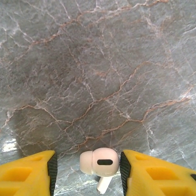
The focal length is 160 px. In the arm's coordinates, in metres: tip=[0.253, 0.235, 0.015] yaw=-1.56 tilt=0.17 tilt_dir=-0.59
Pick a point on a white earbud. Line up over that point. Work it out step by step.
White earbud: pixel (99, 162)
Spot straight below the gripper: (89, 156)
Gap right in the picture: about 0.005 m
Gap up in the picture: about 0.003 m
Picture right, in the arm's axes = (cos(yaw), sin(yaw)) = (cos(-1.56), sin(-1.56)) = (0.011, -1.000)
Picture up, in the arm's axes = (-sin(yaw), cos(yaw)) = (1.000, 0.011)
Move = gap right * picture right + gap up * picture up = 0.005 * (0.011, -1.000) + 0.003 * (1.000, 0.011) = (0.003, -0.005) m
Target = tip + move = (0.253, 0.235) + (0.003, -0.005) = (0.256, 0.230) m
Distance to move = sqrt(0.003^2 + (-0.005)^2) = 0.006 m
Lined up already (within 0.02 m)? 0.006 < 0.02, so yes
